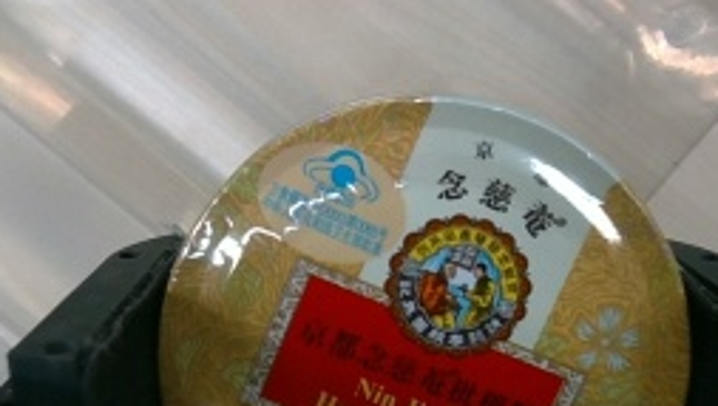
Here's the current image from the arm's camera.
Camera distance of the spot at pixel [571, 49]? about 185 mm
Is the spot at pixel [401, 234] less than 30 mm from the camera? Write 1 for yes and 0 for no. 0
distance camera the spot at pixel [129, 46] about 188 mm
Looking at this photo, what's the depth of the spot at pixel [319, 225]? about 68 mm
